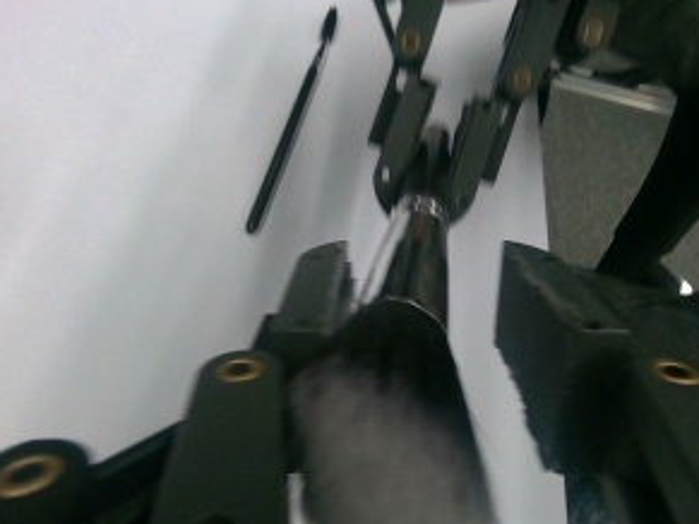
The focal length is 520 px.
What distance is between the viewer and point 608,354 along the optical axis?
0.072m

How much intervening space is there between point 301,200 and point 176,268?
0.219 feet

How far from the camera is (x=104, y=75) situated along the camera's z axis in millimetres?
282

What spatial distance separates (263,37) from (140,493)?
0.296 meters

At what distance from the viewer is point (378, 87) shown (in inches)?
12.00

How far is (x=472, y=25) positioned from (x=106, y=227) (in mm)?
261

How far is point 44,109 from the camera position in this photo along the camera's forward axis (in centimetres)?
26.6

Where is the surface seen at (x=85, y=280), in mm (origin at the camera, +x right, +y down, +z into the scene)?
(-110, 7, 225)

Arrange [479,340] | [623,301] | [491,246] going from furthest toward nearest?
1. [623,301]
2. [491,246]
3. [479,340]

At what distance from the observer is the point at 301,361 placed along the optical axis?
3.23 inches

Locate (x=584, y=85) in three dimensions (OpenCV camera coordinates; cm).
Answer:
(60.6, -45.4, 129.4)

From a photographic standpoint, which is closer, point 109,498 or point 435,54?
point 109,498

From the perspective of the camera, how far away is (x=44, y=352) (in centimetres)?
20.9

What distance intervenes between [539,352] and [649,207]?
45.9 cm

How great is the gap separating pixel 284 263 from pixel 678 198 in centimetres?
38.3

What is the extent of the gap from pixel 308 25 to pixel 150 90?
0.348ft

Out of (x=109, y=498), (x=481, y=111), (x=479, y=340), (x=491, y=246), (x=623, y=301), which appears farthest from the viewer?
(x=623, y=301)

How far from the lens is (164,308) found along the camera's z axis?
22.4cm

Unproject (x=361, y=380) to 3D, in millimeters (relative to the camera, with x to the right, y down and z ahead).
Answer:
(2, 18, 78)

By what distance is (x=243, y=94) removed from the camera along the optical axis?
288 mm

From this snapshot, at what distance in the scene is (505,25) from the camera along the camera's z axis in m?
0.348

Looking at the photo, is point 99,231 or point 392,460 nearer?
point 392,460

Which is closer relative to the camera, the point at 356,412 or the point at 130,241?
the point at 356,412
